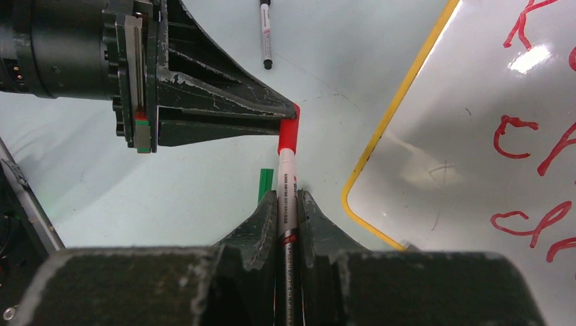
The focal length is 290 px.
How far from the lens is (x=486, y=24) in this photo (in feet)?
0.526

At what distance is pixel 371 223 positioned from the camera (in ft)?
0.789

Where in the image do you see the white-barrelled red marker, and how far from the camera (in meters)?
(286, 191), 0.135 meters

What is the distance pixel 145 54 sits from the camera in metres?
0.139

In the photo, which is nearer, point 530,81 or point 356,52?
point 530,81

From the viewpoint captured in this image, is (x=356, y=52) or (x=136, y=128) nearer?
(x=136, y=128)

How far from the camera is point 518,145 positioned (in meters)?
0.171

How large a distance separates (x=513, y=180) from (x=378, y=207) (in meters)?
0.091

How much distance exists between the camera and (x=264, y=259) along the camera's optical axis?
7.2 centimetres

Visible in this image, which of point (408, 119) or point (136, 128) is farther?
point (408, 119)

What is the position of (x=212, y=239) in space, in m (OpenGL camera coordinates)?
(-0.072, -0.070, -0.271)

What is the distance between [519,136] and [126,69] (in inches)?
8.51

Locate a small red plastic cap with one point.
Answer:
(289, 134)

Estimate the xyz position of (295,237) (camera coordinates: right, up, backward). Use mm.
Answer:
(2, -28, -111)

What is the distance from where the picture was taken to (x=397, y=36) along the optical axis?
34.5cm

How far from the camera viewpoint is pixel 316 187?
281 mm

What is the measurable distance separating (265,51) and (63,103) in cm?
25.4

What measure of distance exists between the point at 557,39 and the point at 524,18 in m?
0.019

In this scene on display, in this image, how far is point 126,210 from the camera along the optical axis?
0.952 ft
